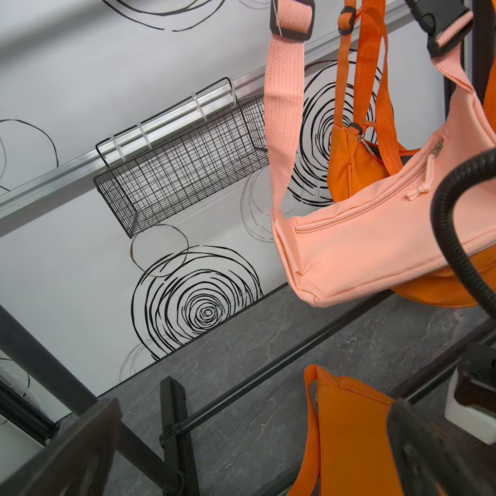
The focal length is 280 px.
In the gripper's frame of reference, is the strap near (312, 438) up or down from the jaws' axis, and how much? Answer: Down: 26.8 cm
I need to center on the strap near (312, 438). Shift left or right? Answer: Right
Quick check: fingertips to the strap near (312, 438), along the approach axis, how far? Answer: 15.0 cm
